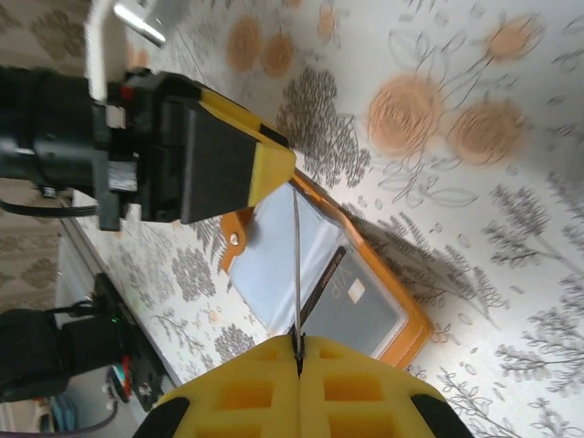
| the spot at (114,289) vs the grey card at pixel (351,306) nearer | The grey card at pixel (351,306) |
